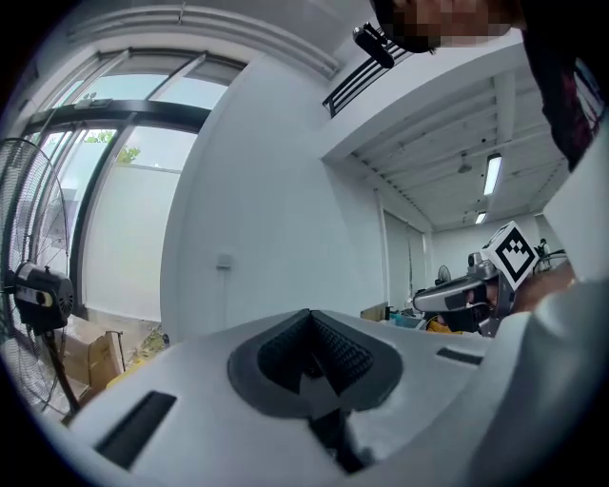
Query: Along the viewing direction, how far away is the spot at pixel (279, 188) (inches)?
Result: It's 42.5 inches away.
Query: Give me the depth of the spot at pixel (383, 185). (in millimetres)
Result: Depth: 2049 millimetres.
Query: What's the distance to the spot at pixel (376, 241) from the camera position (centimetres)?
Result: Somewhere near 179.7 centimetres.
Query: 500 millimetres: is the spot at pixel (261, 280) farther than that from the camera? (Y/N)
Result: Y
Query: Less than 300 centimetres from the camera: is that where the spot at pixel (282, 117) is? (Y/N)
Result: Y
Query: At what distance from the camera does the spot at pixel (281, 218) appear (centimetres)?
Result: 105.3 centimetres, roughly.
